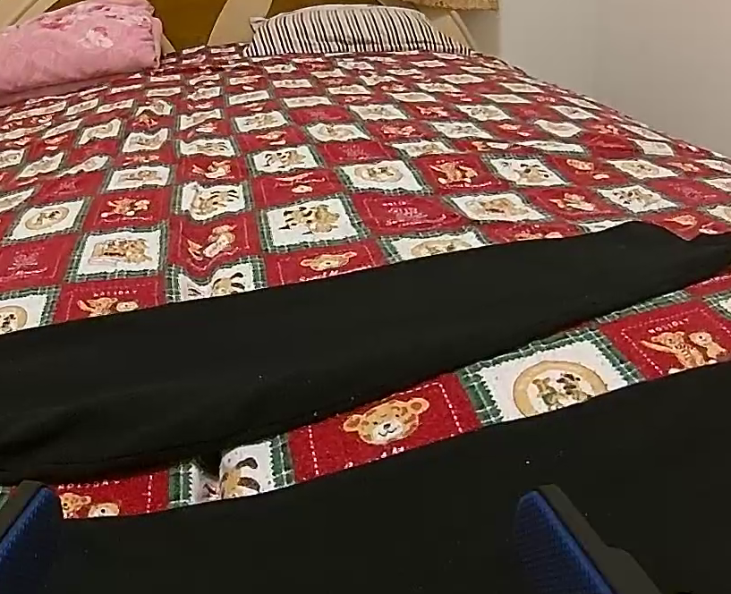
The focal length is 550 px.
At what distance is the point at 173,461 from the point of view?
0.866ft

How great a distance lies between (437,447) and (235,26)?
5.616 feet

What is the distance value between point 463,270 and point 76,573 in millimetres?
304

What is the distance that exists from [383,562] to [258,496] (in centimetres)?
6.6

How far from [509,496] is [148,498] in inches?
6.76

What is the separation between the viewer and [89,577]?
7.59 inches

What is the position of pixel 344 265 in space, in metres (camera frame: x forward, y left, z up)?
(0.426, 0.016, 0.024)

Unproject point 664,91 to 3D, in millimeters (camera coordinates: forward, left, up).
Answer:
(1646, -1071, 721)

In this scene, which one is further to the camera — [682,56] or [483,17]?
[483,17]

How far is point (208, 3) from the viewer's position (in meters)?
1.535

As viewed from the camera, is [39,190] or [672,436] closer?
[672,436]

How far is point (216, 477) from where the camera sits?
26.2 cm

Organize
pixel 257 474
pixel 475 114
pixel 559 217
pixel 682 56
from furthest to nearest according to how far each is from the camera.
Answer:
pixel 682 56 → pixel 475 114 → pixel 559 217 → pixel 257 474

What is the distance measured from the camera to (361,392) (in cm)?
28.1

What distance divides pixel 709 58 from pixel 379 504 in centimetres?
183.3

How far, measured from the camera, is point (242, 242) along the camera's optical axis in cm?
46.6

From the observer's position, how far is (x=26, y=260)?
43.7 centimetres

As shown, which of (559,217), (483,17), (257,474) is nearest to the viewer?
(257,474)

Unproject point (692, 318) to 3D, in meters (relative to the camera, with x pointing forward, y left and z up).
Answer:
(0.303, -0.207, -0.010)

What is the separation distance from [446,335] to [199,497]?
157 millimetres

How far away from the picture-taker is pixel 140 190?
22.57 inches

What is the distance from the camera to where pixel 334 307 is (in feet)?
1.176

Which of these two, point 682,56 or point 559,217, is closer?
point 559,217
